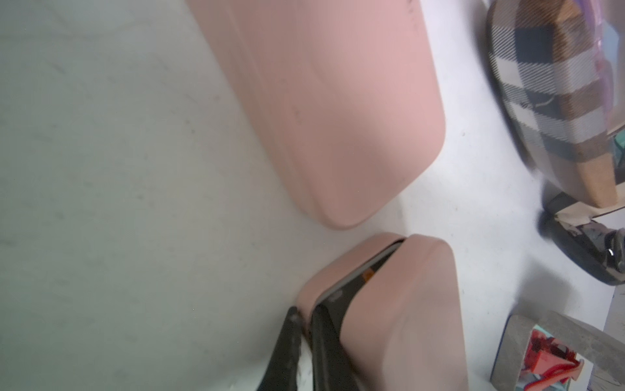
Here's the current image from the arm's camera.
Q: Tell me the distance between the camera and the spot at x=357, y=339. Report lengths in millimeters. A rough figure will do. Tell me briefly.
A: Close to 71 mm.
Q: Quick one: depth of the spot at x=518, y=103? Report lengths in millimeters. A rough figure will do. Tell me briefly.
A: About 136 mm.
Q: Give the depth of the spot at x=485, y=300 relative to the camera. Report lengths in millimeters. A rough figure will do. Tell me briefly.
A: 177 mm or so.
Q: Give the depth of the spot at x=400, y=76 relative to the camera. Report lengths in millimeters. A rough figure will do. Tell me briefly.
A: Looks like 83 mm.
